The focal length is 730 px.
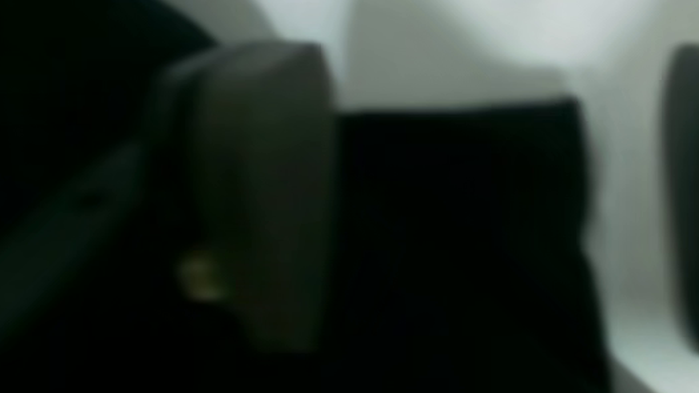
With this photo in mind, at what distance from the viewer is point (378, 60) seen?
5.19 inches

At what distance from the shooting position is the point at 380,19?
0.430ft

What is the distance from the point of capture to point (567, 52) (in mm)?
119

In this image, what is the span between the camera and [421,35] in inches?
5.06

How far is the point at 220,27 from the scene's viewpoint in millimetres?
140

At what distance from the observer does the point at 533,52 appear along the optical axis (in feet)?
0.397

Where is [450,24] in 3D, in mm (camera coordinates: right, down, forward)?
(18, -30, 126)

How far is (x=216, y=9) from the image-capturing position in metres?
0.140

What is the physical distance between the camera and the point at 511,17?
0.122 meters

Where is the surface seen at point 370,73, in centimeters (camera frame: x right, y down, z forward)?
(0.4, -2.2, 13.3)

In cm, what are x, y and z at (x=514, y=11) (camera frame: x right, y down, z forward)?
(2.8, -3.2, 12.2)

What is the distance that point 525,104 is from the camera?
0.117 metres
